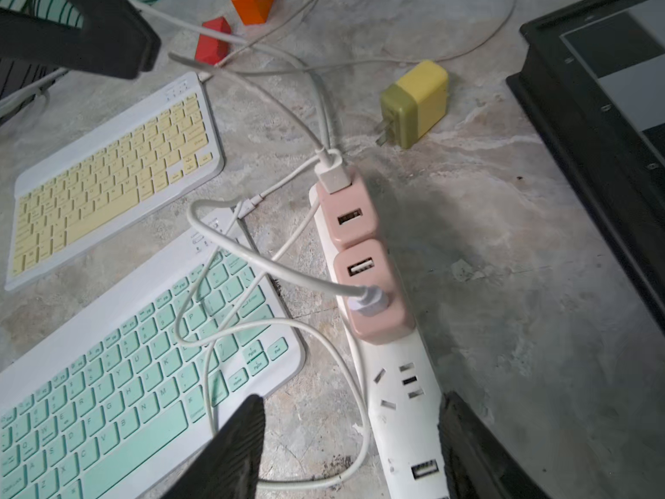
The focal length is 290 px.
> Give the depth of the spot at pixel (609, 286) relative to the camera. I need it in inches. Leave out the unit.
6.3
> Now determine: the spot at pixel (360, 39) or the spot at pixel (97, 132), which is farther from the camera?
spot at pixel (97, 132)
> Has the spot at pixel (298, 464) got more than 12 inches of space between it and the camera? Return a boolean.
false
